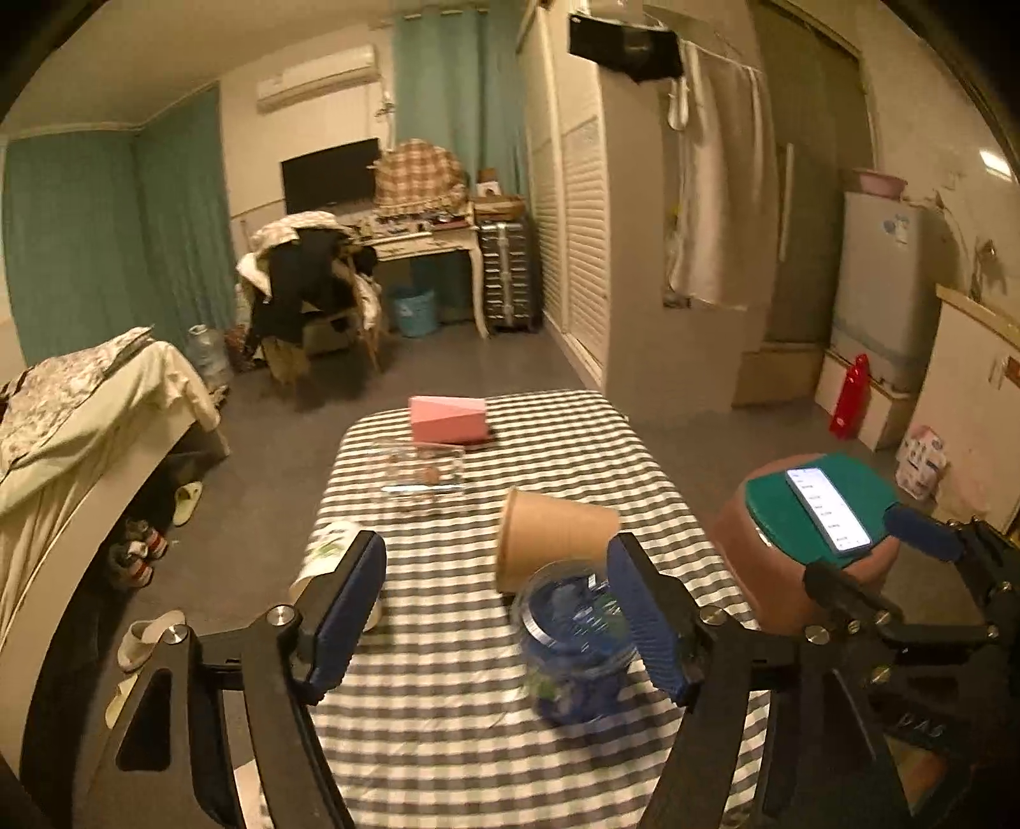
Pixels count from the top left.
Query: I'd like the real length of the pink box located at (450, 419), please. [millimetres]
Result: about 97 millimetres
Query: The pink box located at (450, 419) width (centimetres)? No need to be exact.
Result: about 6 centimetres
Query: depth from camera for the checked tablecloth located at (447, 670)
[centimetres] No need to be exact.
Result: about 26 centimetres
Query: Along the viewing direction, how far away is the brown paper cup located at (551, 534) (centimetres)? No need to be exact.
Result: about 27 centimetres
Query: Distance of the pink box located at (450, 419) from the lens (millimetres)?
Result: about 486 millimetres
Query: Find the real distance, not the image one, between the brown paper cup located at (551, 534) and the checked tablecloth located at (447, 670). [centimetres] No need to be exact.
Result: about 13 centimetres
